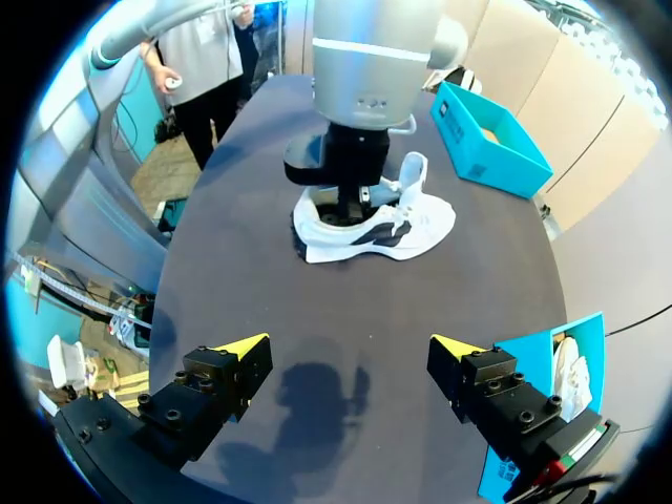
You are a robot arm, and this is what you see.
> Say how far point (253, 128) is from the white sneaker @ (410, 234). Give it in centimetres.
Roughly 51.1 centimetres in a straight line.
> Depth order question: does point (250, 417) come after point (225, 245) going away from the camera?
no
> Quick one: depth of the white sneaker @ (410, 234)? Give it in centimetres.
34.8 centimetres, roughly.
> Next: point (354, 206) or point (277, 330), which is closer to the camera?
It looks like point (354, 206) is nearer.
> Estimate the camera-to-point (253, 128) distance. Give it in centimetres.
Depth: 49.7 centimetres.
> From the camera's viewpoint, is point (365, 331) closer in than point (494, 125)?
yes
